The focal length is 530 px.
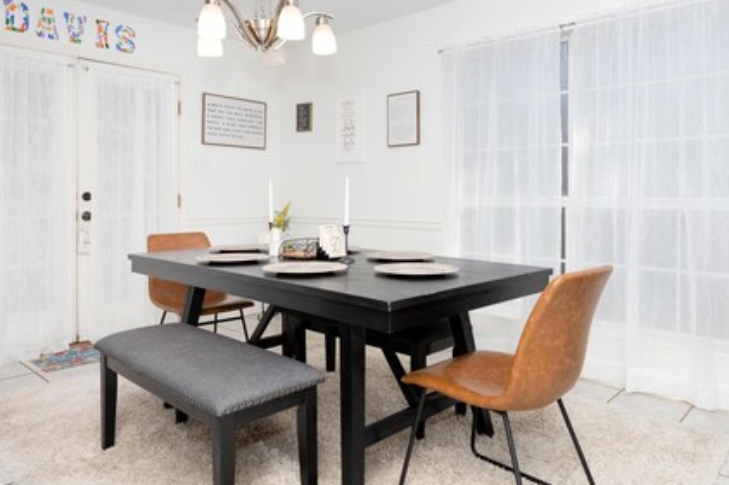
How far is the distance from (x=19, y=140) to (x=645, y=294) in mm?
3923

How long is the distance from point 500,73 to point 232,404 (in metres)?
2.62

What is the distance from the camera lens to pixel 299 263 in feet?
7.18

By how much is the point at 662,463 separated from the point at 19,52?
13.9 feet

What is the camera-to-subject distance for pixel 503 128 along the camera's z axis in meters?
3.30

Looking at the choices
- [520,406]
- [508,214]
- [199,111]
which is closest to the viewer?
[520,406]

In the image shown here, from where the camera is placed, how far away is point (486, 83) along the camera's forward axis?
3.37 metres

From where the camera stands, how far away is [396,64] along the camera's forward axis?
13.0 feet

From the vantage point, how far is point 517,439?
2.31 meters

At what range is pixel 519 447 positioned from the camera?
223 cm

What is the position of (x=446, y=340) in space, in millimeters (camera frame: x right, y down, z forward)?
(367, 428, 2365)

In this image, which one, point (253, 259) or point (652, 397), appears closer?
point (253, 259)

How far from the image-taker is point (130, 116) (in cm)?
394

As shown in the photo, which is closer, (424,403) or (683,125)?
(424,403)

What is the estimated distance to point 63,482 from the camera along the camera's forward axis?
2051mm

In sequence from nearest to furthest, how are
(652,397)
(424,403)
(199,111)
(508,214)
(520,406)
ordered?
(520,406), (424,403), (652,397), (508,214), (199,111)

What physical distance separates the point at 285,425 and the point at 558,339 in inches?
55.8

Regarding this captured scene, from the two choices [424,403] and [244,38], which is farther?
[244,38]

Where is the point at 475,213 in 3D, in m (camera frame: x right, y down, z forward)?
(0.75, -0.20, 3.49)

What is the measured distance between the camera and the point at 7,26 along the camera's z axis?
3.37 meters

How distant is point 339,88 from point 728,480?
361 centimetres

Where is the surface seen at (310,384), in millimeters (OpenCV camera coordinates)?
(-176, 463, 1805)

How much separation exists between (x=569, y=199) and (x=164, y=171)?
3.00m
